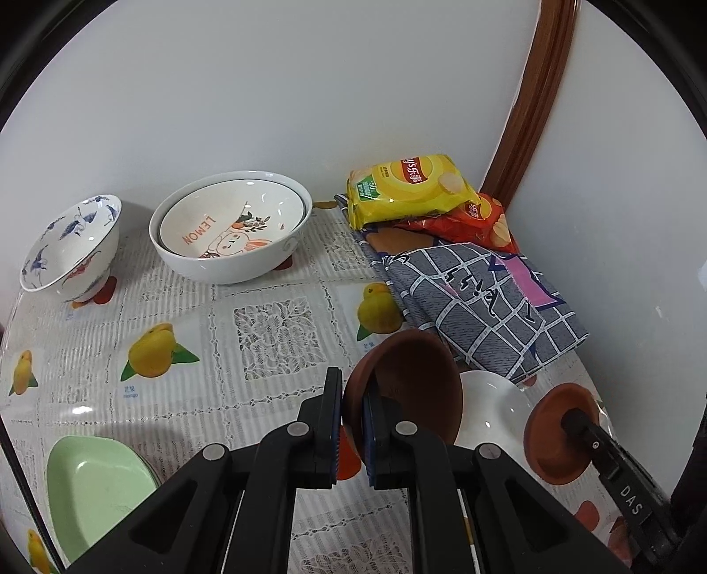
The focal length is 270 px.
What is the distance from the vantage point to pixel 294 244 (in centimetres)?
27.1

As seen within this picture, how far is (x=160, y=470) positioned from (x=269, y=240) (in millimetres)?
288

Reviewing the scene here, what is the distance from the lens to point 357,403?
9.6 cm

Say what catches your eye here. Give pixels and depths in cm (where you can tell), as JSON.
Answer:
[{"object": "green dish", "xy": [93, 490]}, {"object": "folded grey checked cloth", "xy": [486, 300], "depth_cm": 30.2}, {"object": "table", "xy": [265, 318], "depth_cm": 26.6}, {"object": "brown clay bowl", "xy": [411, 384], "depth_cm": 13.4}, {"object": "blue-patterned bowl", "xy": [71, 247]}]

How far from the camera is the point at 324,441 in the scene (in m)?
0.07

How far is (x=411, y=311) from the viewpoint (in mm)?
281

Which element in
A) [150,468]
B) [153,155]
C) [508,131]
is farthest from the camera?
[508,131]

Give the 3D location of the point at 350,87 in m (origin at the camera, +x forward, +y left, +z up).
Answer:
(0.296, -0.002, 0.317)

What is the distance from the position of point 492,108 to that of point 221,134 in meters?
0.49

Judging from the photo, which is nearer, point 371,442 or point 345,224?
point 371,442

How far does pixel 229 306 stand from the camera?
26.5 cm

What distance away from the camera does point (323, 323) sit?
0.28 metres

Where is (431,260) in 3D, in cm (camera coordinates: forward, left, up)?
(30.8, -9.7, 5.5)

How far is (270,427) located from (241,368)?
0.06m

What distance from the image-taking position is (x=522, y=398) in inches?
7.67

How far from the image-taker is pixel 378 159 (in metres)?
0.41

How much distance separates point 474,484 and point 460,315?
0.650ft

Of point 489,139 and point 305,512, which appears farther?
point 489,139
